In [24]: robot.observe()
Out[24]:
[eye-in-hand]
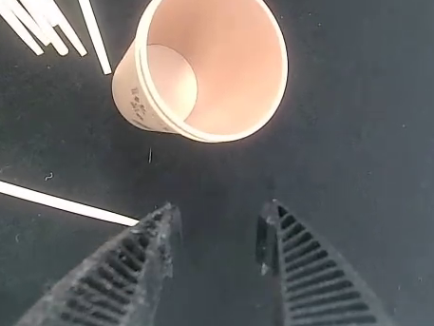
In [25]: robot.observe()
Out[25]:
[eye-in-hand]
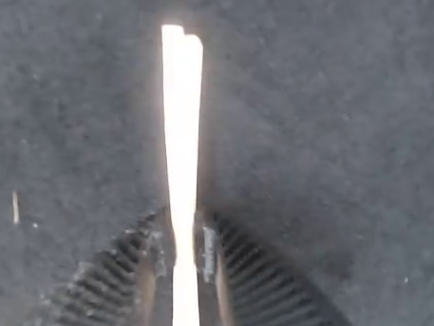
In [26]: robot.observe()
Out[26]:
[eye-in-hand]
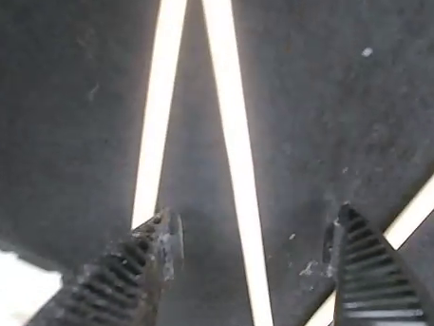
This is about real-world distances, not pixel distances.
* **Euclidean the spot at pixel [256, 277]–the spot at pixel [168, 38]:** 9 centimeters
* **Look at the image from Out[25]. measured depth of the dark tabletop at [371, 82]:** 10 centimeters
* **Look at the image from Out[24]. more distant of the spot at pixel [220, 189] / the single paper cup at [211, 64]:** The spot at pixel [220, 189]
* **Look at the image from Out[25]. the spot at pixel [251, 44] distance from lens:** 10 centimeters
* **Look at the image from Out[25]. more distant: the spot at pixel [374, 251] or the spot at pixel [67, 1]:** The spot at pixel [374, 251]
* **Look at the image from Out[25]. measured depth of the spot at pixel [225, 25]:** 10 centimeters
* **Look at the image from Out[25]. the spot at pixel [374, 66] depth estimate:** 10 centimeters
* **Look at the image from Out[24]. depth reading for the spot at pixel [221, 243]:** 31 centimeters
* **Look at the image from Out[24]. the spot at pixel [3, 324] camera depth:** 24 centimeters
